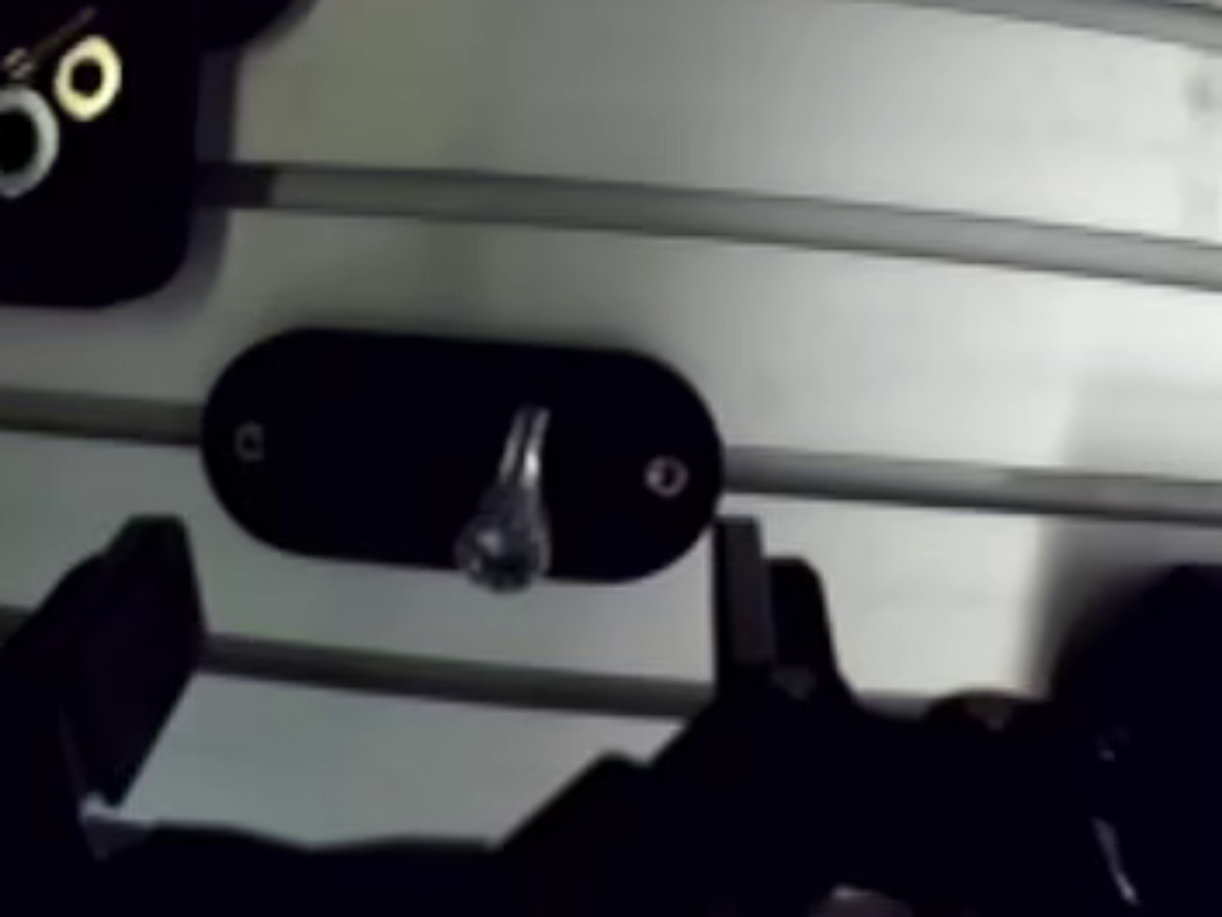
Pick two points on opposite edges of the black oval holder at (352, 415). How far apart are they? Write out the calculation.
Real size ~ 10.3 cm
Edges: (203, 437), (719, 475)
Size in the image = sqrt((719 - 203)**2 + (475 - 437)**2) = 517 px
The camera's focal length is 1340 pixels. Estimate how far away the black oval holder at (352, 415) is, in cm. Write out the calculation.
Distance from the camera = focal length * real size / size in the image = 1340 * 10.3 / 517 = 26.7 cm
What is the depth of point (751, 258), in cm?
26.1
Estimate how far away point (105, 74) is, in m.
0.25
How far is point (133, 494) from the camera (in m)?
0.27
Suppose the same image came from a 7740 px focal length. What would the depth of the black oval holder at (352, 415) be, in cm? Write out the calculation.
Distance from the camera = focal length * real size / size in the image = 7740 * 10.3 / 517 = 154.2 cm
